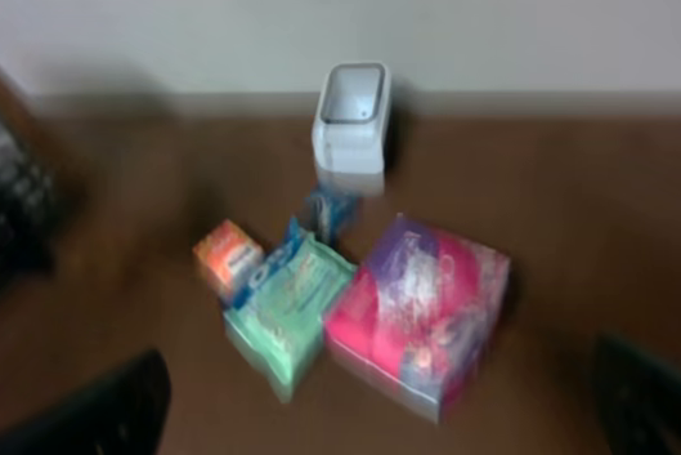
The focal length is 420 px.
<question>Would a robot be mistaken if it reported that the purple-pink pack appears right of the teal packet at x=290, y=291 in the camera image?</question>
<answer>No.</answer>
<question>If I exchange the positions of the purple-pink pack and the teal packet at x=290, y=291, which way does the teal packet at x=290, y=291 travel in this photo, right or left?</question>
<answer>Right.</answer>
